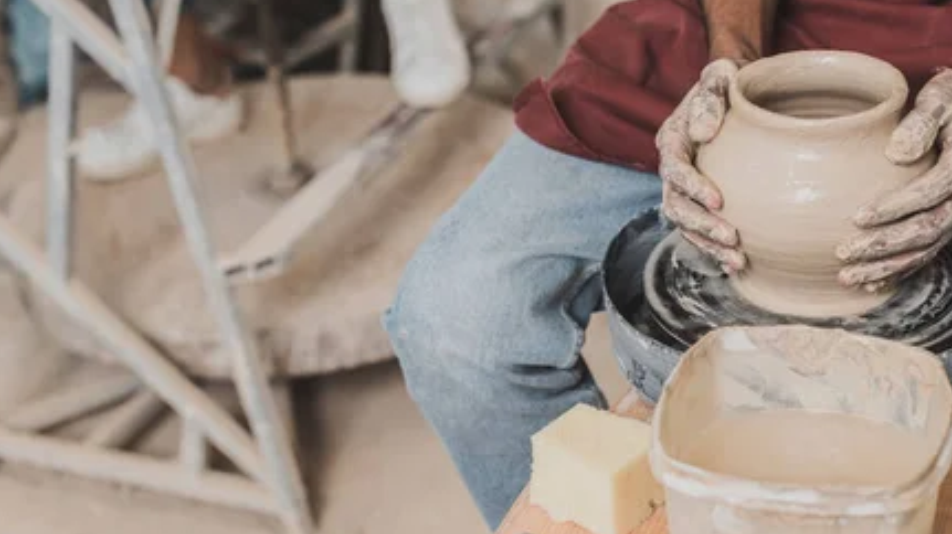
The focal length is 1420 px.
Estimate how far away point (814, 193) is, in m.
1.026
